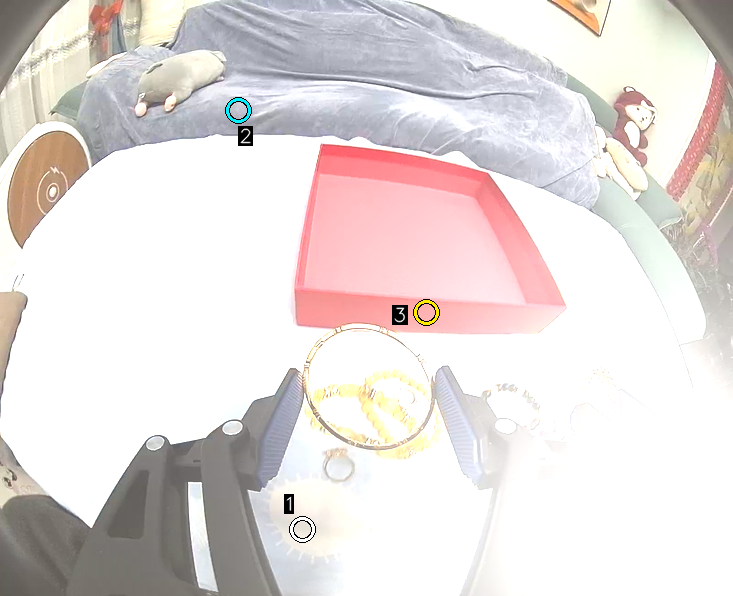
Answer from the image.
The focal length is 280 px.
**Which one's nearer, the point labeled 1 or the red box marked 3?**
point labeled 1

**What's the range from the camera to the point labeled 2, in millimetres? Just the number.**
683

